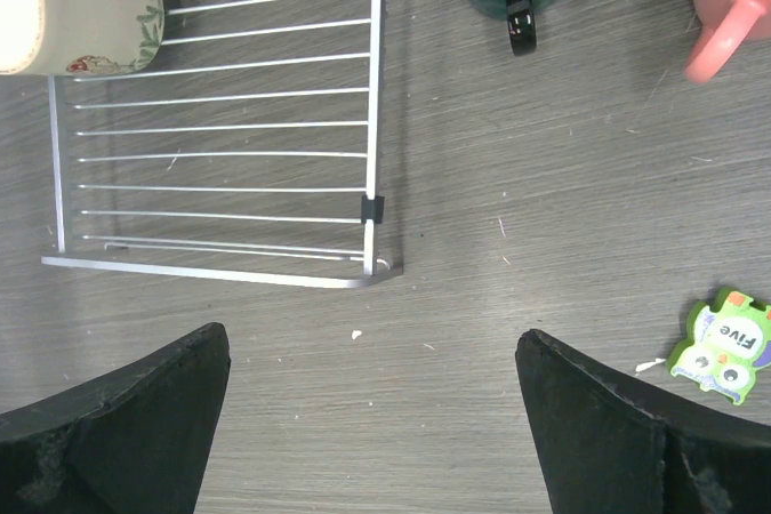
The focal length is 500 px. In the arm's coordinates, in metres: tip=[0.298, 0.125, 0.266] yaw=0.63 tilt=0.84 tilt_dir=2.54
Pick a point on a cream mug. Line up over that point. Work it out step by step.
Cream mug: at (18, 37)
Spot straight below the gripper: (486, 273)
Offset right in the picture ~ -0.283 m
Offset up in the picture ~ 0.159 m
Picture right, in the arm's axes = (cos(yaw), sin(yaw)) = (cos(0.63), sin(0.63)) = (0.808, 0.589)
Picture up, in the arm's axes = (-sin(yaw), cos(yaw)) = (-0.589, 0.808)
Move = offset right * picture right + offset up * picture up = -0.283 * (0.808, 0.589) + 0.159 * (-0.589, 0.808) = (-0.322, -0.038) m
New position = tip + move = (0.298, 0.125) + (-0.322, -0.038) = (-0.024, 0.087) m
Length of the move = sqrt((-0.322)**2 + (-0.038)**2) = 0.324 m
Lined up before the move (within 0.02 m)? 0.324 >= 0.02, so no
